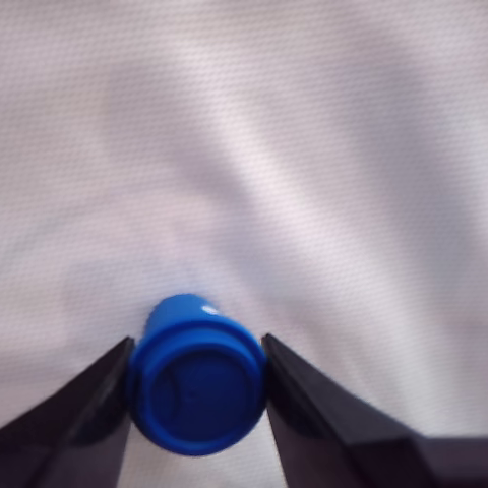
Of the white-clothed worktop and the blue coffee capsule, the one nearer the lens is the blue coffee capsule.
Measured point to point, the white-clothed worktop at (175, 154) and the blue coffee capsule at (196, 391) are 0.071m apart.
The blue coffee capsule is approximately 0.034m in width.
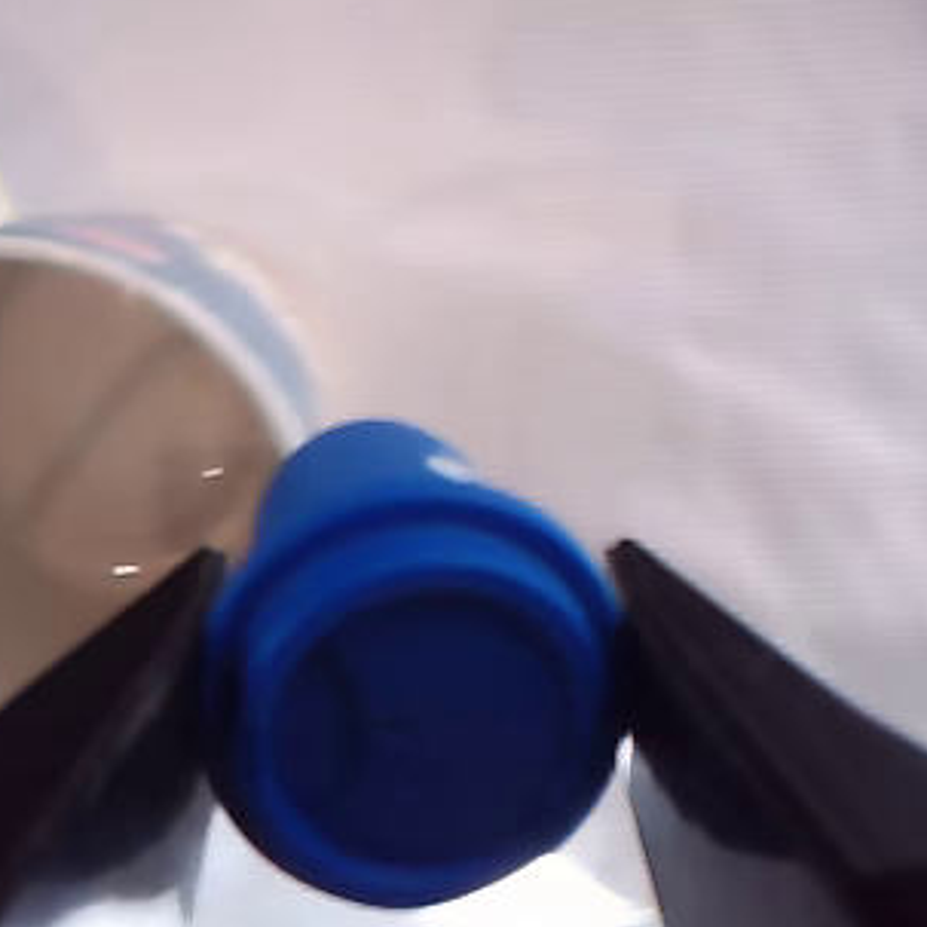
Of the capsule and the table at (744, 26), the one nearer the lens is the capsule.
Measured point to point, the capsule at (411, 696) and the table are 0.167m apart.
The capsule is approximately 0.033m in width.
